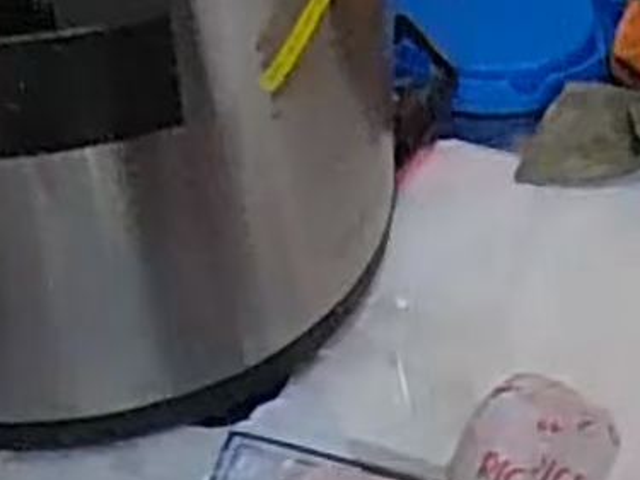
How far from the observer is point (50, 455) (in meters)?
0.73

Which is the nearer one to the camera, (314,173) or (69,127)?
(69,127)

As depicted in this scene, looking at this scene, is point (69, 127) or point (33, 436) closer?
point (69, 127)

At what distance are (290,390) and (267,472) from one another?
0.167 feet

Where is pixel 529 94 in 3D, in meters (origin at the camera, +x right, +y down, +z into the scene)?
(0.154, -0.107, 0.956)

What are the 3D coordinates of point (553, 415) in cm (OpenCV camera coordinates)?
(12.3, 9.3, 68.3)

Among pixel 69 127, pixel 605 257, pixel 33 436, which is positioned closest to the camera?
pixel 69 127

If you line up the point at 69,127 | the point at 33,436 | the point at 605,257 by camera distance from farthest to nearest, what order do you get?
the point at 605,257 > the point at 33,436 > the point at 69,127

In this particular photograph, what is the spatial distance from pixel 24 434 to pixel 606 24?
0.55 meters

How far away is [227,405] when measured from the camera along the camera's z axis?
73.4cm

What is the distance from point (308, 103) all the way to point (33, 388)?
0.23m

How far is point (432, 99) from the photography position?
923 millimetres

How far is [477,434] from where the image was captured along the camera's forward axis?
672 millimetres

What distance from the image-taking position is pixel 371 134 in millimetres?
854

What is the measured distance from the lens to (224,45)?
63.7 centimetres

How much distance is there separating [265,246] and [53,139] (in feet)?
0.91

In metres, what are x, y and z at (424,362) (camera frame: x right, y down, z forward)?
(0.062, 0.073, 0.776)

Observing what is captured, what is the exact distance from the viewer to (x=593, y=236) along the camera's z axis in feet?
2.81

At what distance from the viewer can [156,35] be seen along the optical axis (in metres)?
0.52

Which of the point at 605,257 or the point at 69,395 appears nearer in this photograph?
the point at 69,395

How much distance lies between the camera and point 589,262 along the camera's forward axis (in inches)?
33.39

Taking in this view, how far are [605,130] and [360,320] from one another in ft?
0.84

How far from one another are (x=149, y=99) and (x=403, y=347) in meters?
0.30
